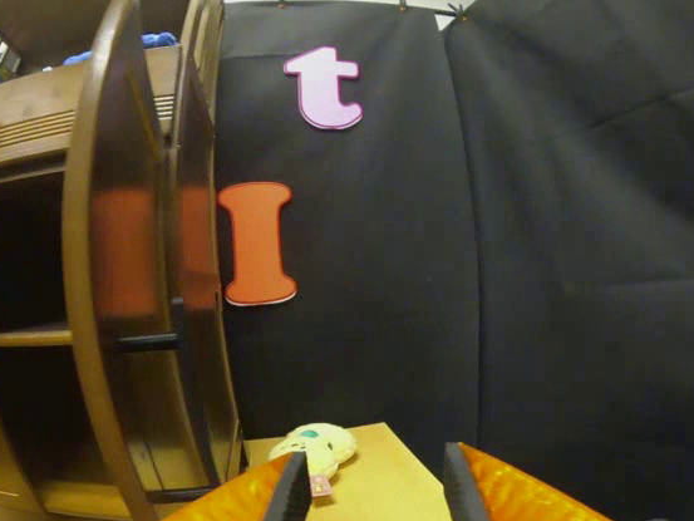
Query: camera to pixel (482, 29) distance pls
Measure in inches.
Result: I'd estimate 41.0 in.
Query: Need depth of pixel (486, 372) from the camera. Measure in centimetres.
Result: It's roughly 98.5 cm from the lens.
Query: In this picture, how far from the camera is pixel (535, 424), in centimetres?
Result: 80.5 cm or so.
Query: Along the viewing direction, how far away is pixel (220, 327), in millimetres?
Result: 785 mm from the camera.
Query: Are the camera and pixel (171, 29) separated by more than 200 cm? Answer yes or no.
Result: No.
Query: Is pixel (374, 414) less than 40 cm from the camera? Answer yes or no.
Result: No.
